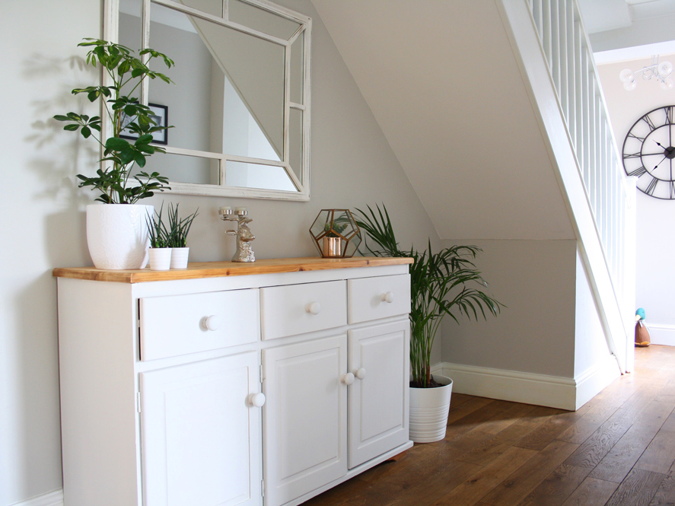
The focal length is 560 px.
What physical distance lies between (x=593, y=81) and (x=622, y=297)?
142 centimetres

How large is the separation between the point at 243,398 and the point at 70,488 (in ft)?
1.85

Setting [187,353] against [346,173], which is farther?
[346,173]

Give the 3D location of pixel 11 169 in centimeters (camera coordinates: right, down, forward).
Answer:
(-88, -23, 152)

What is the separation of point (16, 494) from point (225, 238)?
3.27 ft

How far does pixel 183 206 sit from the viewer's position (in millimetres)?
1912

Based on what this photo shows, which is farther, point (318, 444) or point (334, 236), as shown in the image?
point (334, 236)

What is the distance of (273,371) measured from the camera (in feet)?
5.51

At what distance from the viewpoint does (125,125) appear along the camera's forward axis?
5.79 feet

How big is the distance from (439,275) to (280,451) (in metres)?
1.68

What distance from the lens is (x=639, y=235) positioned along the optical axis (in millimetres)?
4826

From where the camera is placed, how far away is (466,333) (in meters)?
3.22

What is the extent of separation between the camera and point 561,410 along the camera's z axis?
2837mm

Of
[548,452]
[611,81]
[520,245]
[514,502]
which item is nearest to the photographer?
[514,502]

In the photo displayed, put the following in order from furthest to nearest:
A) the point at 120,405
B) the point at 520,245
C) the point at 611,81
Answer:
the point at 611,81 > the point at 520,245 > the point at 120,405

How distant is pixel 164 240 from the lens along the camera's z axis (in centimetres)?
164

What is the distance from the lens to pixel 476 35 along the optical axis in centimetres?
218

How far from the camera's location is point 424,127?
2.68m

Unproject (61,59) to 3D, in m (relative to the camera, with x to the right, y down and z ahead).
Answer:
(-0.79, -0.55, 1.61)

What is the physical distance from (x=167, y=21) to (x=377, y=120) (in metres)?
1.19

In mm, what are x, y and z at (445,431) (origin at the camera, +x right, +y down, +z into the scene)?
(477, 787, 2487)

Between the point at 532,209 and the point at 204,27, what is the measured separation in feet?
5.79

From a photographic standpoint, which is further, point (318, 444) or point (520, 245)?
point (520, 245)
